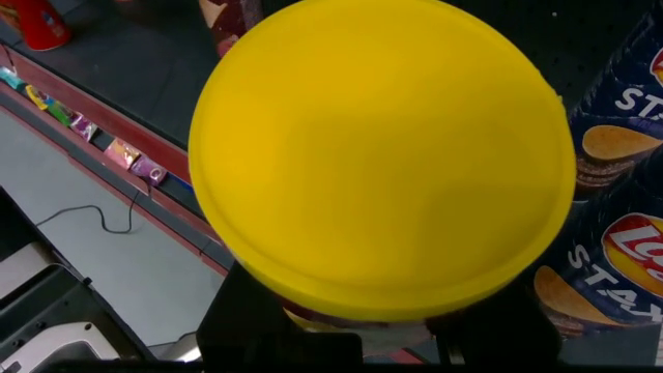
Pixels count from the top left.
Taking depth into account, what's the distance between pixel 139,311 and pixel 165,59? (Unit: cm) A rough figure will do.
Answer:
109 centimeters or so.
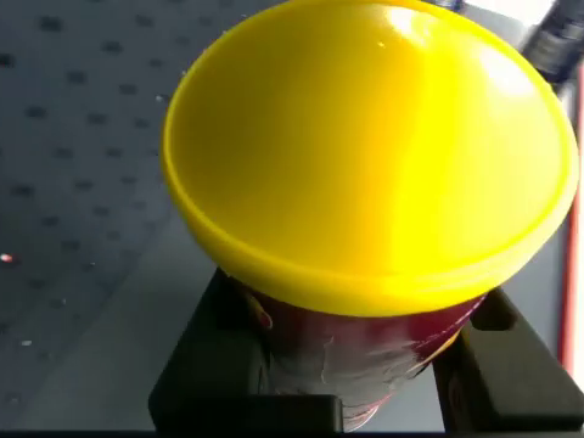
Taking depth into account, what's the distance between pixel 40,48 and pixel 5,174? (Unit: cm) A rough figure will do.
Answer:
6 centimeters or so.
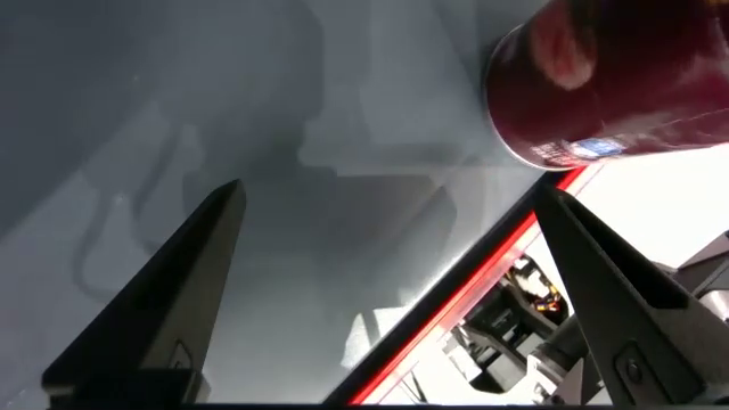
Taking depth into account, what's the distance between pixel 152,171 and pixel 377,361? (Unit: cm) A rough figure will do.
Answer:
12 centimeters or so.
